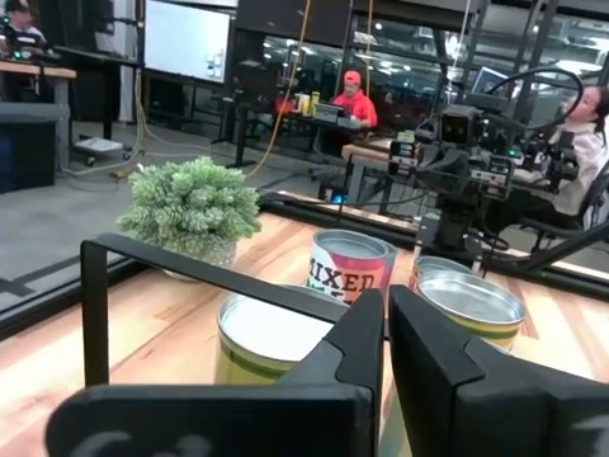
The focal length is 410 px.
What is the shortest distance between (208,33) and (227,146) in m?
1.508

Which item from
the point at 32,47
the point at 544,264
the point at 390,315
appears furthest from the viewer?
the point at 32,47

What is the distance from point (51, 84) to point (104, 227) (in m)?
1.674

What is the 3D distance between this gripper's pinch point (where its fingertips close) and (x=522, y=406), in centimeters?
6.9

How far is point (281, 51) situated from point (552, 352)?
4241 millimetres

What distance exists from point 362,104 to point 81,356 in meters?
3.788

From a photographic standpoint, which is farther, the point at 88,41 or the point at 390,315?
the point at 88,41

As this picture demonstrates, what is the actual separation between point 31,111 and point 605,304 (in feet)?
13.561

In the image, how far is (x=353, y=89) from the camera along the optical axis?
3894mm

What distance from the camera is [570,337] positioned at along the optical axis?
51.7cm

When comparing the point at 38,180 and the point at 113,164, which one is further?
the point at 113,164

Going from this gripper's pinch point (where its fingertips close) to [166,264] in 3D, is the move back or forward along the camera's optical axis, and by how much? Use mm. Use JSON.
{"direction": "forward", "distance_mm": 41}

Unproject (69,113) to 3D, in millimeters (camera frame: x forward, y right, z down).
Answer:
(3746, -2012, -988)

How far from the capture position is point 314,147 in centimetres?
447.5

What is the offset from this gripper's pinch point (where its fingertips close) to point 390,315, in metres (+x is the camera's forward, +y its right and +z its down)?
(-0.016, -0.002, -0.001)

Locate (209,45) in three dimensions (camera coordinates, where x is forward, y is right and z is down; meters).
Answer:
(3.536, -0.778, -1.534)

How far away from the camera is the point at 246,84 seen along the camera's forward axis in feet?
13.356

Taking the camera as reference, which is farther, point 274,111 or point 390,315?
point 274,111

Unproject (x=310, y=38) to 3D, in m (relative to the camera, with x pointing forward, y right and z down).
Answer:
(4.120, 0.068, -1.891)

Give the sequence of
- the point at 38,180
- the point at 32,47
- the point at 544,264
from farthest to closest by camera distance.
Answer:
the point at 38,180 → the point at 32,47 → the point at 544,264

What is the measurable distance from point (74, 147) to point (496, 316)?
4.564 meters

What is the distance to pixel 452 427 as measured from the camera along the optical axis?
0.058 m

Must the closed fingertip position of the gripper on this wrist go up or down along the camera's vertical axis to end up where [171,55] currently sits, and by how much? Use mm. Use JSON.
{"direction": "up", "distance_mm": 1501}

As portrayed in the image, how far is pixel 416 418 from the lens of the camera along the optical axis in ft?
0.251

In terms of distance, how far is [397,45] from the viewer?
13.261 ft

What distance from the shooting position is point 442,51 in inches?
156.64

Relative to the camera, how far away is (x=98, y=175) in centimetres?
409.9
